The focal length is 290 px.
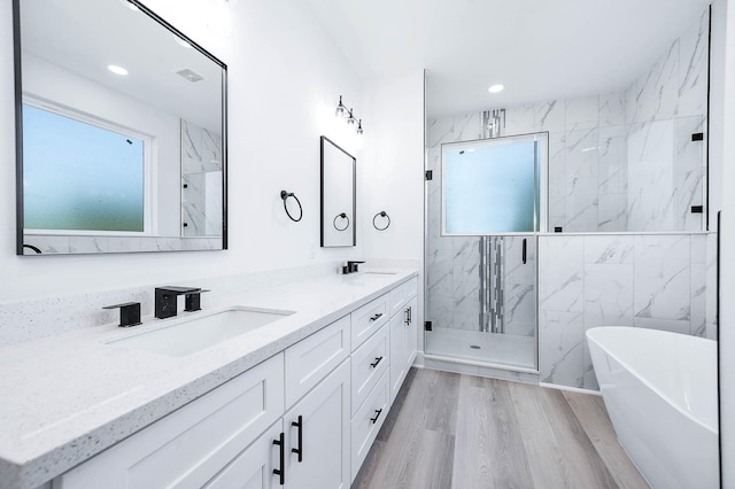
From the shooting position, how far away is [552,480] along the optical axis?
1.45 meters

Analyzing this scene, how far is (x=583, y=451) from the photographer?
165 cm

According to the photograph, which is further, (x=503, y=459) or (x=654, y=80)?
(x=654, y=80)

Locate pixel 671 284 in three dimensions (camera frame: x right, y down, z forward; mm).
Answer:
(2237, 292, 2166)

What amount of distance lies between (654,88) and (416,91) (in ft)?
7.07

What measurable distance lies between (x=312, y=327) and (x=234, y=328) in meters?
0.45

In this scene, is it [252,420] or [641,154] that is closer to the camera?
[252,420]

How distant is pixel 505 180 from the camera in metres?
3.56

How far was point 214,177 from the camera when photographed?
1.30m

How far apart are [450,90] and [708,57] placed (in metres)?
1.90

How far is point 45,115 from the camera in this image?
800mm

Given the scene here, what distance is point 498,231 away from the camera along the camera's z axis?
3.54 m

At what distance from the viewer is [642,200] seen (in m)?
2.54

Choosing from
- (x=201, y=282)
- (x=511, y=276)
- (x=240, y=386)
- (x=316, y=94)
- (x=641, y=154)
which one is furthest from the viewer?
(x=511, y=276)

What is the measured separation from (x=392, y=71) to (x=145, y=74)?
2.28m

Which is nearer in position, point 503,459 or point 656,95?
point 503,459

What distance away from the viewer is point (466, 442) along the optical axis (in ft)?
5.63

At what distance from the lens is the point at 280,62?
69.1 inches

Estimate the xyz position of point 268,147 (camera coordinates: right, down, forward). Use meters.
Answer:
(-0.56, -0.54, 1.65)

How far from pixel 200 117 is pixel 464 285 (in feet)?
10.6

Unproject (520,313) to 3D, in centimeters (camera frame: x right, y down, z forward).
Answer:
(180, 81, 345)

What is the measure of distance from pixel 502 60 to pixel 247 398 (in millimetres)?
3152

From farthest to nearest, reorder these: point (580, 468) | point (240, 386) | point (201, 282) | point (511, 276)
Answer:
1. point (511, 276)
2. point (580, 468)
3. point (201, 282)
4. point (240, 386)
